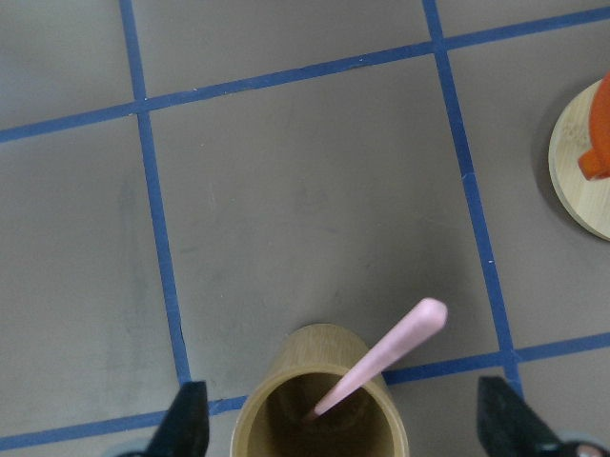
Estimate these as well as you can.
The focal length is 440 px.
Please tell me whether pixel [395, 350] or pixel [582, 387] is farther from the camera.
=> Pixel [582, 387]
